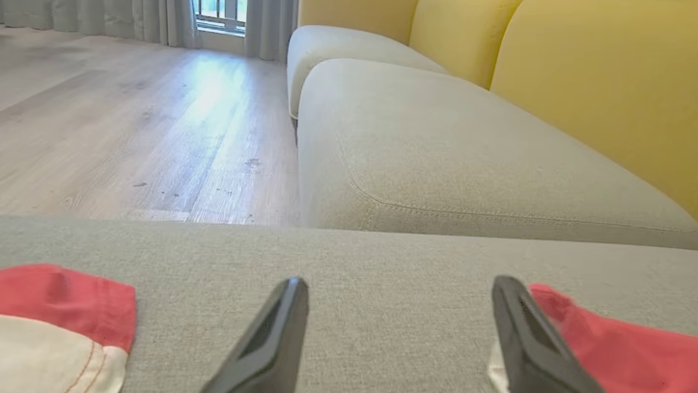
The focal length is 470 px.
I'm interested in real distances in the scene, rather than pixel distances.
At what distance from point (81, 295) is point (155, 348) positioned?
0.041 m

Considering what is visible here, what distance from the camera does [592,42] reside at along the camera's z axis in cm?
108.4

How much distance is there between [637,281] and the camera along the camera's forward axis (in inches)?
13.66

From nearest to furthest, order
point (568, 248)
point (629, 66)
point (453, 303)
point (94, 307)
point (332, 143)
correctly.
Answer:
point (94, 307) → point (453, 303) → point (568, 248) → point (332, 143) → point (629, 66)

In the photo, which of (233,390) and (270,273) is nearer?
(233,390)

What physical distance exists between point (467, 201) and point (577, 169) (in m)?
0.240

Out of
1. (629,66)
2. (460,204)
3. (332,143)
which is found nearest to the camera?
(460,204)

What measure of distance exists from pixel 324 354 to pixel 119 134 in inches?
64.66

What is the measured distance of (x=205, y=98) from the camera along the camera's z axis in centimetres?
227.7

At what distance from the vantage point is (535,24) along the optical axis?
137.6 cm

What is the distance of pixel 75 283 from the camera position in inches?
9.25

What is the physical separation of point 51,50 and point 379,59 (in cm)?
205.8

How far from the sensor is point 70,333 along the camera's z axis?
202mm

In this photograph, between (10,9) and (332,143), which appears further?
(10,9)

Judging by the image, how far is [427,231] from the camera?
0.557 meters

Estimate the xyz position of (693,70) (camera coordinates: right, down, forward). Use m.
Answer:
(0.591, -0.219, 0.773)

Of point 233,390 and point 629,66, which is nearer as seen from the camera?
point 233,390

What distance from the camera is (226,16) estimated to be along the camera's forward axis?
143.08 inches

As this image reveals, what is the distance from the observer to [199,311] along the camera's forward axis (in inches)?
9.92

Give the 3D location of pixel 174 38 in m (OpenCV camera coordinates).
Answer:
(-1.184, -1.072, 3.481)

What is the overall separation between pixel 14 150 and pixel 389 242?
1444 mm

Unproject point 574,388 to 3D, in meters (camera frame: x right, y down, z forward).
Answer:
(0.036, 0.031, 0.070)

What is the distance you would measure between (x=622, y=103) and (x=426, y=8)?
1681 mm
